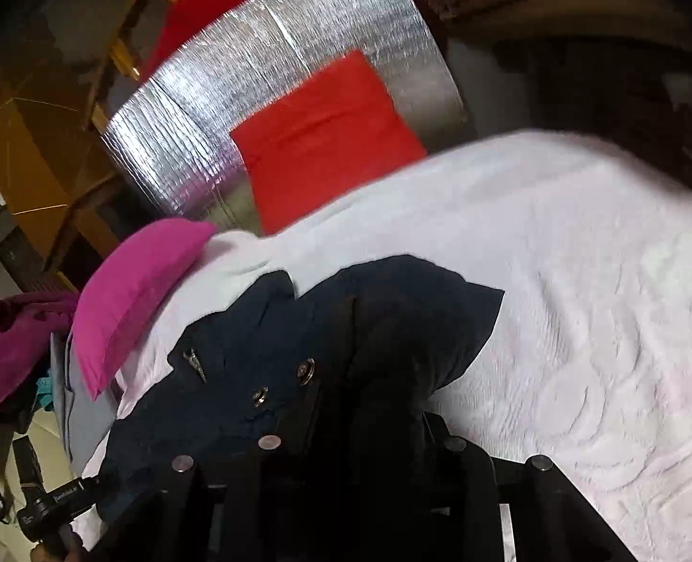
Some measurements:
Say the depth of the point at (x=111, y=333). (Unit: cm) around 37.9 centimetres
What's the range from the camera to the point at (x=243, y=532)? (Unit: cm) around 4.2 centimetres
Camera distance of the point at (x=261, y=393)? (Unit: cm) around 21.0 centimetres
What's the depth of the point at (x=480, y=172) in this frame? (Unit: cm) around 35.5 centimetres
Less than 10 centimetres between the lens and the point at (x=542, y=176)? nope
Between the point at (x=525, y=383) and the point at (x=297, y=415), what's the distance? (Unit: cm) around 13.5 centimetres
